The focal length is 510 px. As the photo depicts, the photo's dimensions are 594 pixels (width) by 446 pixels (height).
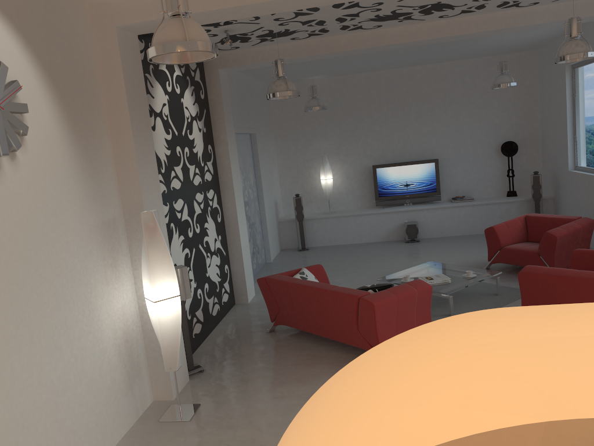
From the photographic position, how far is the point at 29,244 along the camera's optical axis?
10.8 ft

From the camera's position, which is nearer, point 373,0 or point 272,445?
point 272,445

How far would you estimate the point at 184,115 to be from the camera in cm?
613

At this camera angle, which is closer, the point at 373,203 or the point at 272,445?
the point at 272,445

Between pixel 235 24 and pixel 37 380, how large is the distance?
3.94 meters

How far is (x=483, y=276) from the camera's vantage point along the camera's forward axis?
649 cm

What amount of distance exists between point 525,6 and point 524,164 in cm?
508

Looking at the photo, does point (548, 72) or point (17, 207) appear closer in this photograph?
point (17, 207)

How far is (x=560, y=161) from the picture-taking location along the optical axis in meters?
9.50

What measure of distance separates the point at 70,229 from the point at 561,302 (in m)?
4.46

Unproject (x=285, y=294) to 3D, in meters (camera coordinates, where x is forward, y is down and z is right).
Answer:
(5.65, 0.79, -0.13)

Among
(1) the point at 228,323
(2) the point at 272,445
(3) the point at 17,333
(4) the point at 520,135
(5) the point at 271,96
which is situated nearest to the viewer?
(3) the point at 17,333

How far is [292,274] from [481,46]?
566 cm

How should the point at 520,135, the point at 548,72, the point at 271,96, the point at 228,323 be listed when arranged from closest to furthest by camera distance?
the point at 271,96 < the point at 228,323 < the point at 548,72 < the point at 520,135

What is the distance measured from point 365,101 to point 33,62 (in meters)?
8.22

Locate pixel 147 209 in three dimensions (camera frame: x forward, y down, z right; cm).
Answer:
(451, -11, -131)

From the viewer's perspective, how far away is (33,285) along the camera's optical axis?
10.8ft

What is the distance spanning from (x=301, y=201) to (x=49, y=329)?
742 centimetres

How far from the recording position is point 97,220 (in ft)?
13.4

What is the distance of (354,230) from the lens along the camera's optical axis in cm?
1078

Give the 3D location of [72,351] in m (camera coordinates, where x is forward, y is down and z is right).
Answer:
(3.63, 0.90, -1.58)

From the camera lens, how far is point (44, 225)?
345cm

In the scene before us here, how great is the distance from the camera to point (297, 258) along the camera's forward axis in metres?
10.0
